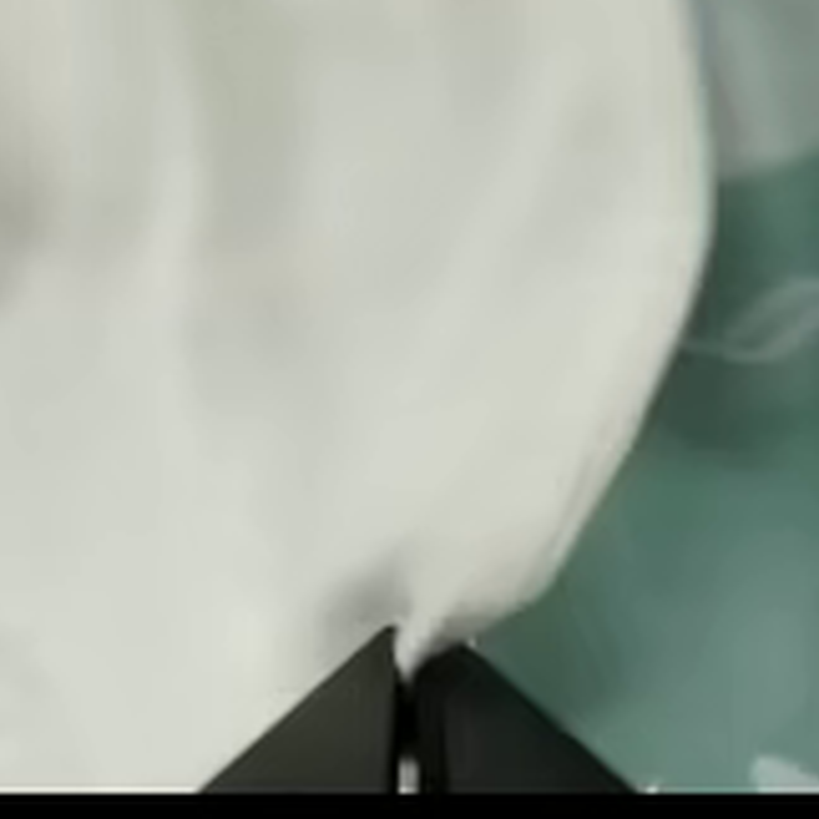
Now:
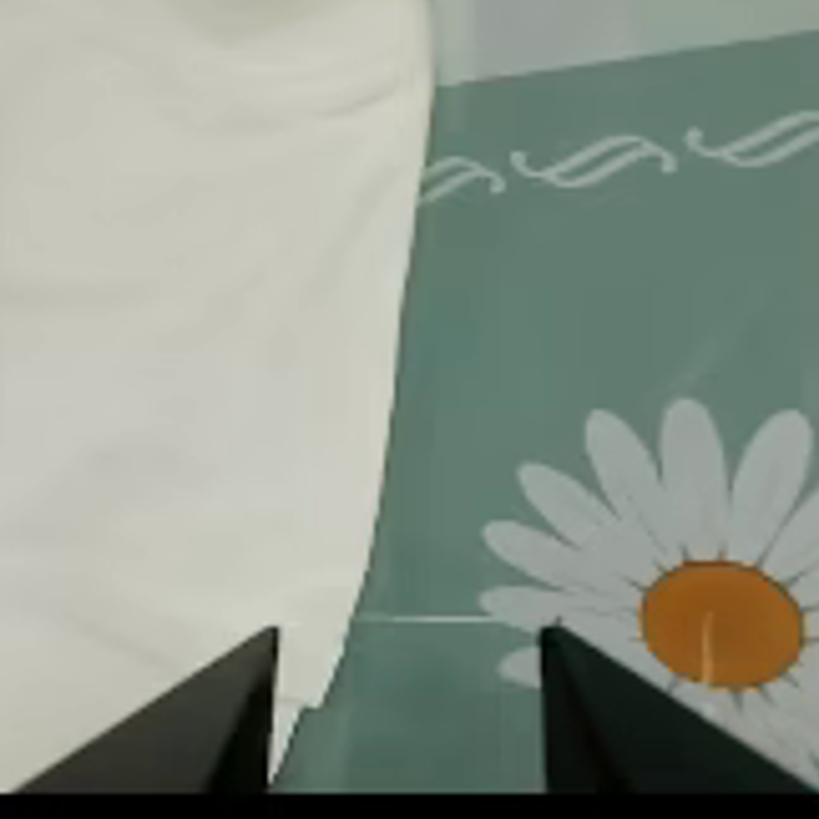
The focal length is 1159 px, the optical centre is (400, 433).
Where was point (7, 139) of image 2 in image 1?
[115, 320]
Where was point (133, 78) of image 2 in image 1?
[217, 239]
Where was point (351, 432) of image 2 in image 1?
hidden
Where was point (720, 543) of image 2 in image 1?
out of view
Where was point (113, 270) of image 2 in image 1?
[220, 467]
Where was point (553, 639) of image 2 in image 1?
on the gripper
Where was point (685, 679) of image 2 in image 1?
out of view
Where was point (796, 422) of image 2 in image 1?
out of view
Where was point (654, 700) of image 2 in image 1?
on the gripper
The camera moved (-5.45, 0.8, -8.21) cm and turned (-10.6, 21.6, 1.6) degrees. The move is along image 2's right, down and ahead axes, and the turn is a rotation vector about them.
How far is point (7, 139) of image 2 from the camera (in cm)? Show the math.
Same point in image 1: (115, 320)
Lens distortion: small
Without the rotation = (115, 320) rotated by (10.6, -21.6, -1.6) degrees = (-458, 66)
Parallax in x = -458 − 7 = -465 px
Pixels from centre = -458 − 400 = -858 px
Depth = (focal length × move right − pixels from centre × move ahead) / parallax = (1159 × (-5.45) − (-858) × (-8.21)) / (-465) = (-6316.55 − 7044.18) / (-465) = -13360.73 / (-465) = 28.7 cm
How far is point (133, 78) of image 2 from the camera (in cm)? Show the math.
Same point in image 1: (217, 239)
Lens distortion: small
Without the rotation = (217, 239) rotated by (10.6, -21.6, -1.6) degrees = (-322, -30)
Parallax in x = -322 − 133 = -455 px
Pixels from centre = -322 − 400 = -722 px
Depth = (focal length × move right − pixels from centre × move ahead) / parallax = (1159 × (-5.45) − (-722) × (-8.21)) / (-455) = (-6316.55 − 5927.62) / (-455) = -12244.17 / (-455) = 26.9 cm
